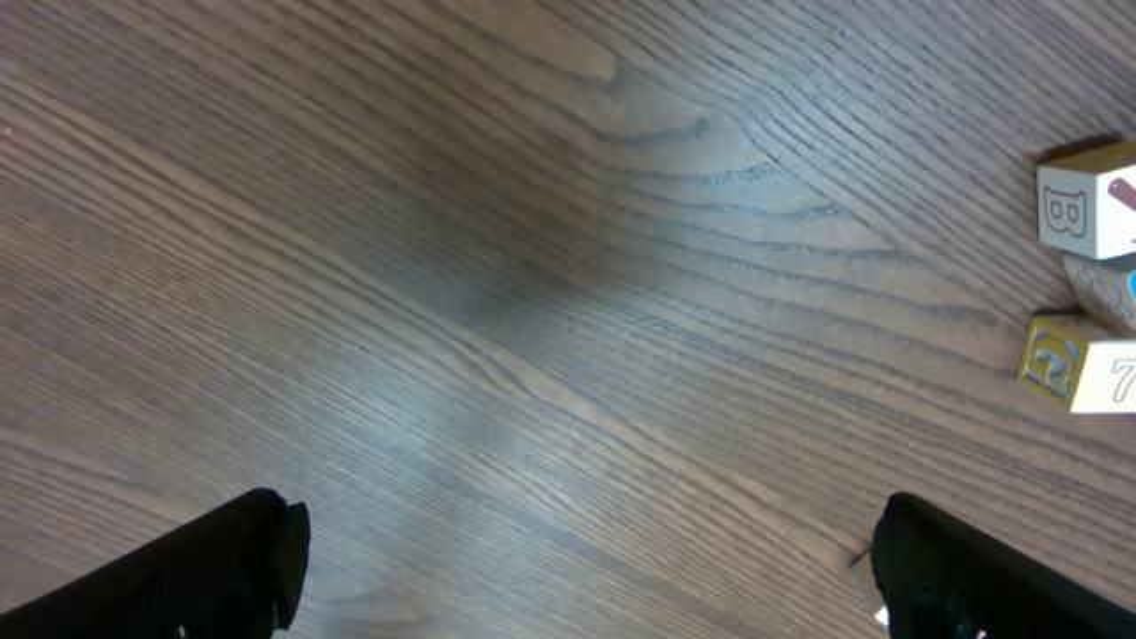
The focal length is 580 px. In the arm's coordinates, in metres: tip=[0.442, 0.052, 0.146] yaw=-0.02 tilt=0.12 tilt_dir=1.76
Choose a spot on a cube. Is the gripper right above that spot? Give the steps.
Cube: pixel (1087, 183)
Going straight down, the gripper lands at: (577, 279)
Offset right in the picture ~ 0.172 m
Offset up in the picture ~ 0.044 m
Picture right, in the arm's axes = (cos(yaw), sin(yaw)) = (cos(-0.02), sin(-0.02)) = (1.000, -0.020)
Picture up, in the arm's axes = (-sin(yaw), cos(yaw)) = (0.020, 1.000)
Move = offset right * picture right + offset up * picture up = 0.172 * (1.000, -0.020) + 0.044 * (0.020, 1.000) = (0.173, 0.041) m
Target = tip + move = (0.442, 0.052) + (0.173, 0.041) = (0.615, 0.093) m
Distance to move = sqrt(0.173**2 + 0.041**2) = 0.178 m
Lined up (within 0.02 m)? 0.178 >= 0.02, so no
